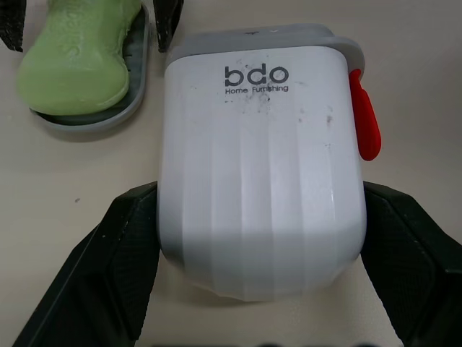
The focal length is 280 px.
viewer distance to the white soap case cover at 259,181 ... 0.073 m
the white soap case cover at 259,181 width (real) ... 0.057 m
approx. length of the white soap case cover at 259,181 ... 0.082 m
